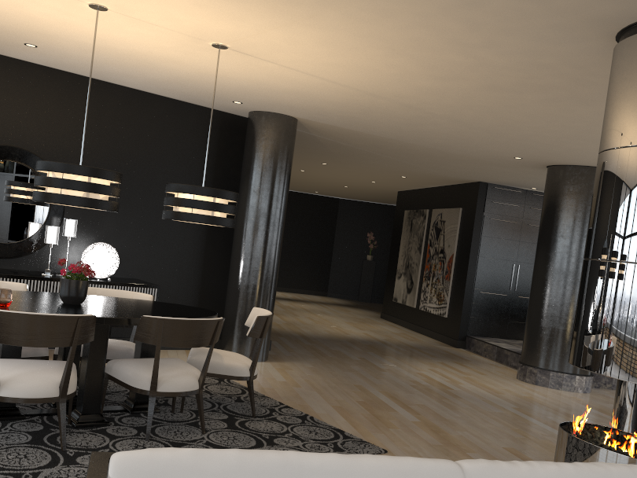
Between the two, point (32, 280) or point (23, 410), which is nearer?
point (23, 410)

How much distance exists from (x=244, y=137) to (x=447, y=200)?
5.22 meters

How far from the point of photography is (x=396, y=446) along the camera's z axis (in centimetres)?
493

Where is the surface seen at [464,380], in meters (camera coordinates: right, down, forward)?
(1.73, 1.68, 8.09)

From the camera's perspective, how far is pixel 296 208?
18865mm

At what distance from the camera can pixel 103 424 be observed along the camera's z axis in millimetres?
4533

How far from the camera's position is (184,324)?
438 cm

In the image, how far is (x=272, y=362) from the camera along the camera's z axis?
779 cm

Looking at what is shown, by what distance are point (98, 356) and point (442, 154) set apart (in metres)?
5.66

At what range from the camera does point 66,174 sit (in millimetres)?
4514

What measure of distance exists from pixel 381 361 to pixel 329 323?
146 inches

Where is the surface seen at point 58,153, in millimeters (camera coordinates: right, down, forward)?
(-2539, -828, 6971)

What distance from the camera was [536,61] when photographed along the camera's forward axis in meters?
4.54

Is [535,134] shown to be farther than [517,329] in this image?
No

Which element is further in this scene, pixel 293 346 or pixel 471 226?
pixel 471 226

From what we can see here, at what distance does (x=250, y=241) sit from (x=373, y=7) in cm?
402

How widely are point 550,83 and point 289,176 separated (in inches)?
137

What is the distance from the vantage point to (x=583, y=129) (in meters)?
6.33

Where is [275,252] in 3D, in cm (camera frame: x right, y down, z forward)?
(-47, 16, 773)

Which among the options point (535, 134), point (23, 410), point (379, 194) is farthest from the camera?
point (379, 194)

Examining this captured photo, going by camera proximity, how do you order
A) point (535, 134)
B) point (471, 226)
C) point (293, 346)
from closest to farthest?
point (535, 134)
point (293, 346)
point (471, 226)

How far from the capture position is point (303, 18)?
4354 millimetres

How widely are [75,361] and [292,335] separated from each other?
5.51m
